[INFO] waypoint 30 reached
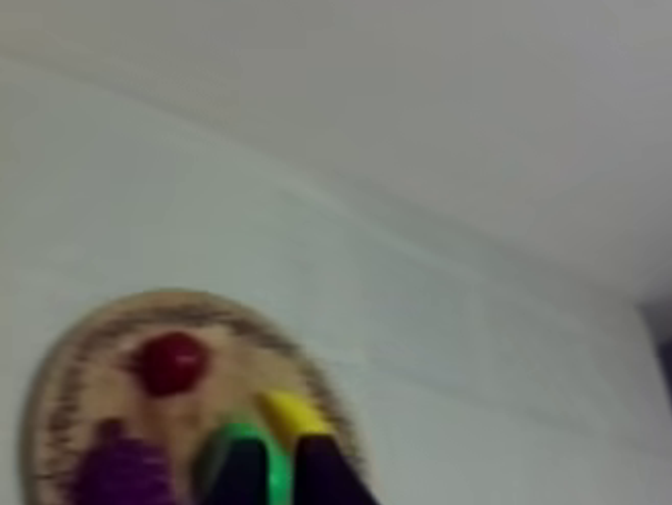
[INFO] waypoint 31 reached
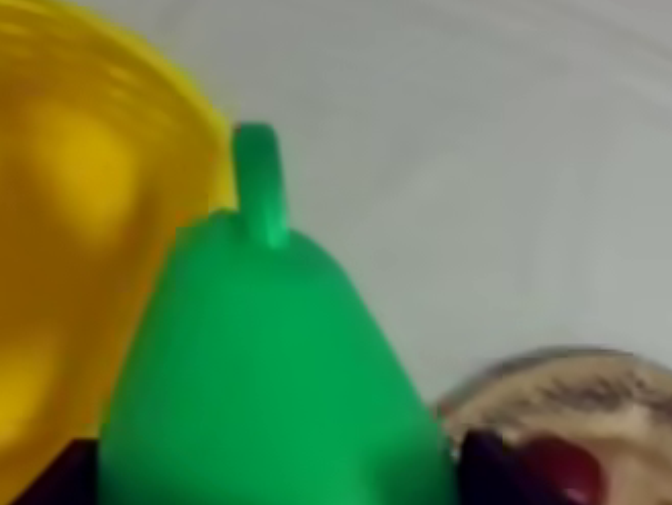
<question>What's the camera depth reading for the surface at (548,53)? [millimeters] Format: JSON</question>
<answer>{"answer_mm": 494}</answer>
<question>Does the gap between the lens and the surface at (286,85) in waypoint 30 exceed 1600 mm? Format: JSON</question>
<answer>{"answer": false}</answer>
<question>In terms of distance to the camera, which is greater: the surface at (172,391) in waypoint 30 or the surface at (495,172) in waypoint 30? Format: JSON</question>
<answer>{"answer": "surface at (495,172) in waypoint 30"}</answer>
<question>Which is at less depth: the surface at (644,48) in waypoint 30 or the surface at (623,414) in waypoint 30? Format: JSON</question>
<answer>{"answer": "surface at (644,48) in waypoint 30"}</answer>
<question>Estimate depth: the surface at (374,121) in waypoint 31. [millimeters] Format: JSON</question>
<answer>{"answer_mm": 456}</answer>
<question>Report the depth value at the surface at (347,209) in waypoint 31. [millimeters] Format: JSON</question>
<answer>{"answer_mm": 443}</answer>
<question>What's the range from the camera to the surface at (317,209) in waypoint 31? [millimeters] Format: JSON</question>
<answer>{"answer_mm": 439}</answer>
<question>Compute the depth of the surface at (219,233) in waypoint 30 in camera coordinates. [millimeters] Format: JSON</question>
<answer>{"answer_mm": 775}</answer>
